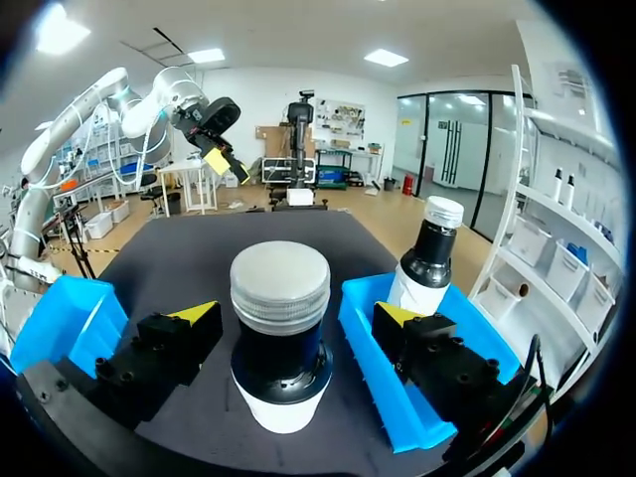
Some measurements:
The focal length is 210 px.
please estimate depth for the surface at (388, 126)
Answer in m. Around 4.23 m
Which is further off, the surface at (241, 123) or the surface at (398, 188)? The surface at (398, 188)
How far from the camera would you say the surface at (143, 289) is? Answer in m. Around 0.29 m
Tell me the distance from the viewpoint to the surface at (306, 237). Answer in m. Around 0.53 m
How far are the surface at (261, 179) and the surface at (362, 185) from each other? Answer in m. Around 2.09 m
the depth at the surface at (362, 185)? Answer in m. Around 4.31 m
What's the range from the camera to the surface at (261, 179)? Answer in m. Around 3.86 m
